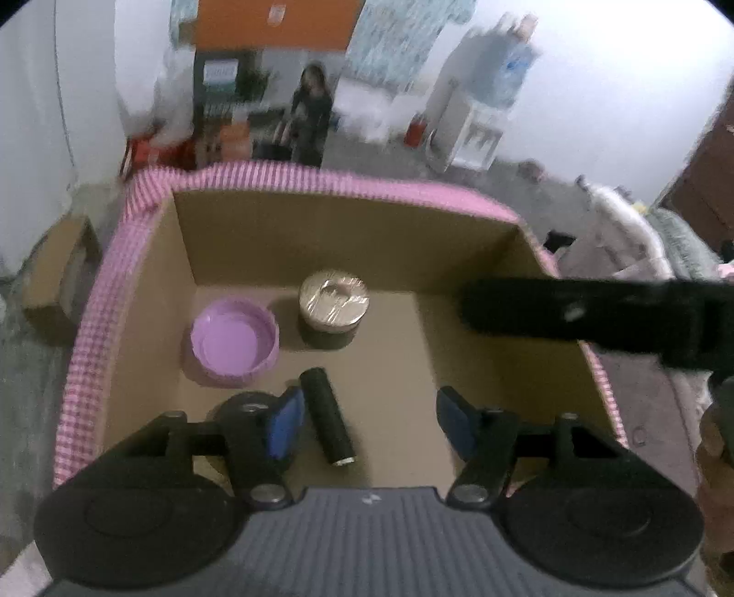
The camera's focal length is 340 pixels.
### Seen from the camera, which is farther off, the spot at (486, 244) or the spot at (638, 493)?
The spot at (486, 244).

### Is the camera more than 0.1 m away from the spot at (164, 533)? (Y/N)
N.

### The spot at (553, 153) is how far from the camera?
1.801 m.

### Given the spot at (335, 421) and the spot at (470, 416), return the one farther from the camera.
The spot at (335, 421).

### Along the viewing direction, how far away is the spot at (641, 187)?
2.003 m.

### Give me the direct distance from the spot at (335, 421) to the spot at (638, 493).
0.213 m.

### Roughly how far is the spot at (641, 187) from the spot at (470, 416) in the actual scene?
3.098 m.

